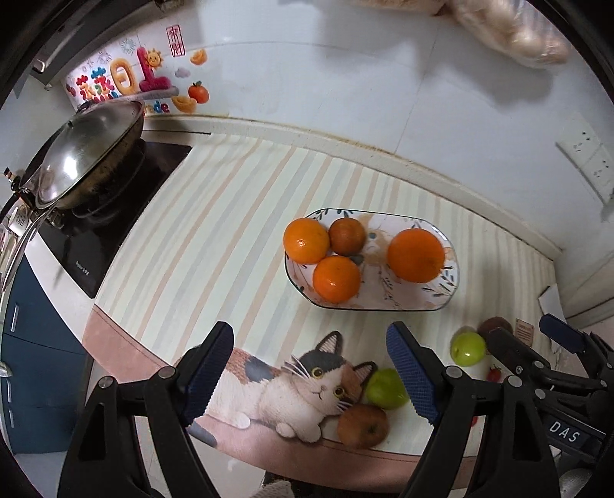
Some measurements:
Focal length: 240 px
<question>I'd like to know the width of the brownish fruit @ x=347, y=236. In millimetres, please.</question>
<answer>Probably around 52 mm.</answer>
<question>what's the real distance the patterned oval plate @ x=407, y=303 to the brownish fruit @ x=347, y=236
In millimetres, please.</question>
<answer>Around 129 mm.</answer>
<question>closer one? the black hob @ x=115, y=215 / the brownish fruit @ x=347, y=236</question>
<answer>The brownish fruit is nearer the lens.</answer>
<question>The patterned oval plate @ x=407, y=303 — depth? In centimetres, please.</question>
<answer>31.3 cm.</answer>
